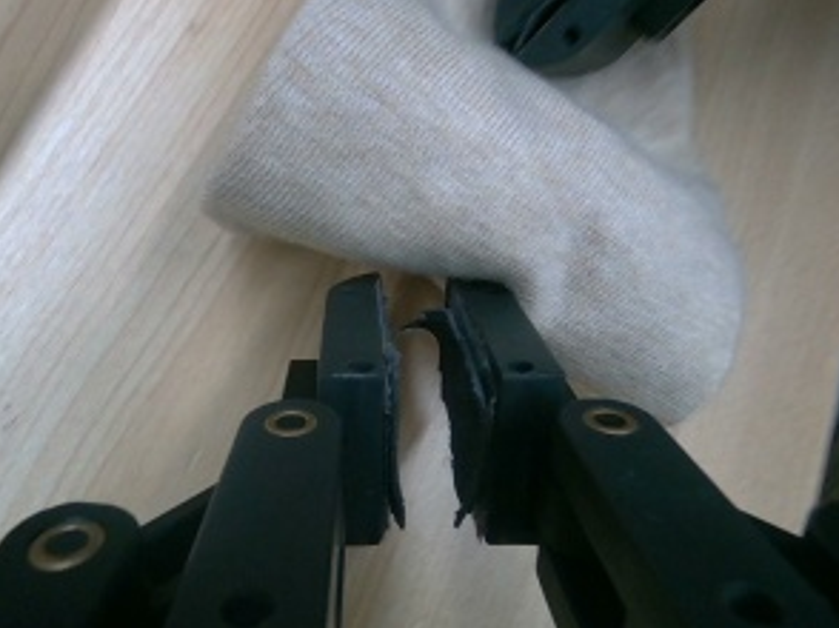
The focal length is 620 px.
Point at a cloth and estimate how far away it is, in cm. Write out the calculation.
Pixel: (423, 161)
Edge pixels: (272, 55), (738, 263)
Size in pixels = √((738 - 272)² + (263 - 55)²) = 510 px
True size ≈ 7.2 cm
Distance = focal length × true size / size in pixels = 620 × 7.2 / 510 = 8.8 cm
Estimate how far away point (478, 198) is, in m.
0.082
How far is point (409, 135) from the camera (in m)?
0.079
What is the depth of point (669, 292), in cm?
8.4
